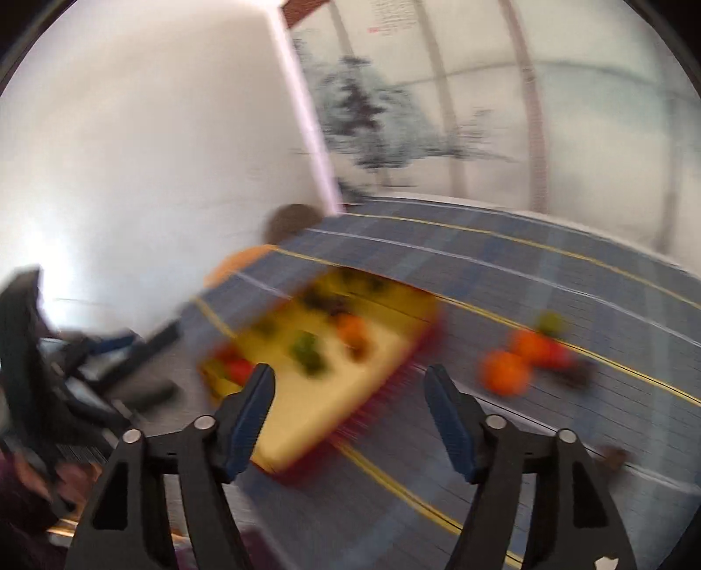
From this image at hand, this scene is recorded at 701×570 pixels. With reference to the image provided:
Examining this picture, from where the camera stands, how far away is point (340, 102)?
1284 millimetres

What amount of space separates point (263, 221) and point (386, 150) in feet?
2.99

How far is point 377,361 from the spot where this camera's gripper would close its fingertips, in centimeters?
16.0

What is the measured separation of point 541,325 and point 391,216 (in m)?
0.46

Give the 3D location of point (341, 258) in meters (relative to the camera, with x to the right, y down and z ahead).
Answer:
(-0.014, -0.073, 0.498)

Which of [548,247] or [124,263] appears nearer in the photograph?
[548,247]

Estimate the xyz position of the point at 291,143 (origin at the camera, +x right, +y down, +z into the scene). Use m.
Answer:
(-0.390, -1.050, 1.601)

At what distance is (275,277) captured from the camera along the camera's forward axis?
0.50m

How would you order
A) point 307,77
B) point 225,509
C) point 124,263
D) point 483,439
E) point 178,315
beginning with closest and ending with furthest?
point 225,509 → point 483,439 → point 178,315 → point 124,263 → point 307,77

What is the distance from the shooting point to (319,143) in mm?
1647

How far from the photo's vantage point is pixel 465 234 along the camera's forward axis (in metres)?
0.46

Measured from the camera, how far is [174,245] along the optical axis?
136.3 cm

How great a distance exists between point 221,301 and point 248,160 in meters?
1.38

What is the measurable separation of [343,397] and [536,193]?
907 millimetres

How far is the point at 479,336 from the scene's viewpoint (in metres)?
0.27

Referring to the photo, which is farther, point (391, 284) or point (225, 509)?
point (391, 284)

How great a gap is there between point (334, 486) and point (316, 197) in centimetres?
192.1

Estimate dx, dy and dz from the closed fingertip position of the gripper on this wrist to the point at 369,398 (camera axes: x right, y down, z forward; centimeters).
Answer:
(1.5, 4.5, 7.8)

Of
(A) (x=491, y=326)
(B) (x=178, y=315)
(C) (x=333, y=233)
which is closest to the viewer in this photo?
(A) (x=491, y=326)

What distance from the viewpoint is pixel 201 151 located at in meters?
1.26

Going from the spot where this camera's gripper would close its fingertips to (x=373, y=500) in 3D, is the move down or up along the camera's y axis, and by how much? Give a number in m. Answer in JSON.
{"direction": "down", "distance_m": 0.120}

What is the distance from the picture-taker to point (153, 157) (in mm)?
1085

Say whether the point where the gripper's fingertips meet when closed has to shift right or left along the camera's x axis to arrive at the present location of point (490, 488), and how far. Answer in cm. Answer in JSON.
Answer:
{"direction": "right", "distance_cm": 3.3}

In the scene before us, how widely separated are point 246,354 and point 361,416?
0.17 meters

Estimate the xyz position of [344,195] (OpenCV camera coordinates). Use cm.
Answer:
(-2.8, -71.3, 179.4)

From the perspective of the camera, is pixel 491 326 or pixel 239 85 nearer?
pixel 491 326

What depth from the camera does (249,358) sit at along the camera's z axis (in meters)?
0.32
